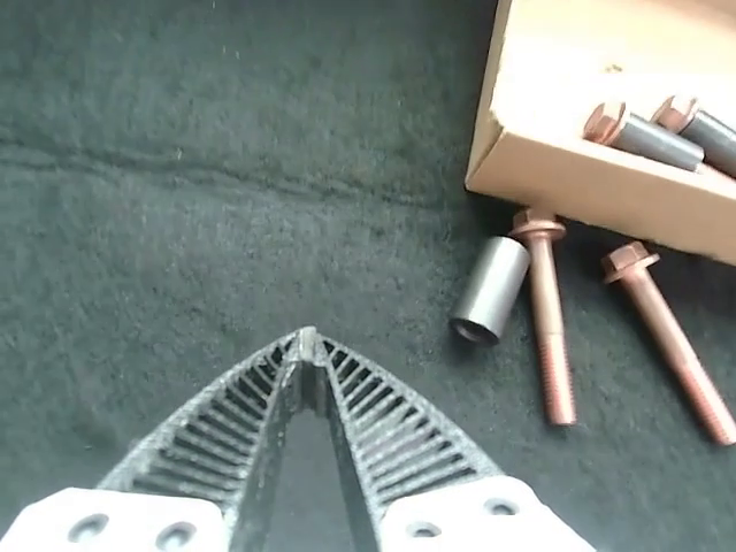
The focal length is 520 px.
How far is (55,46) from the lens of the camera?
8.53 inches

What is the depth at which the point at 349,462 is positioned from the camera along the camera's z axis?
0.308 ft

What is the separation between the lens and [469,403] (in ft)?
0.576

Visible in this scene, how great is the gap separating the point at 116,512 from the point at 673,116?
22.4 cm

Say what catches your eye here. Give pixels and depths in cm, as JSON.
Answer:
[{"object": "loose sleeve", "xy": [491, 291], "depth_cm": 17.6}, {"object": "bolts", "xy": [551, 323], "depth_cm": 18.2}]

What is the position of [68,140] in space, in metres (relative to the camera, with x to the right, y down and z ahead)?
(-0.111, -0.048, 0.200)

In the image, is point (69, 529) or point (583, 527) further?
point (583, 527)

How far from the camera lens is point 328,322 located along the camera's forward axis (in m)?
0.179

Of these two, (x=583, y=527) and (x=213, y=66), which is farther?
(x=213, y=66)

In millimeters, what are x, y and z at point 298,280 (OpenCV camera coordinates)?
(-22, 4, 187)

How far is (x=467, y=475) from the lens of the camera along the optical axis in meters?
0.084

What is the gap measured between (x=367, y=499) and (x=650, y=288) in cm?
15.3

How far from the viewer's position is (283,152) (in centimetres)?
21.1

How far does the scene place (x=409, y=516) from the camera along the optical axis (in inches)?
2.91

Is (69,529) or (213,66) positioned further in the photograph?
(213,66)

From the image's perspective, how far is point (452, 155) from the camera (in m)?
0.221

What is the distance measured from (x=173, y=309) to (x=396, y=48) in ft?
0.507

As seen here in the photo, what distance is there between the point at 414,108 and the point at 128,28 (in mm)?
128
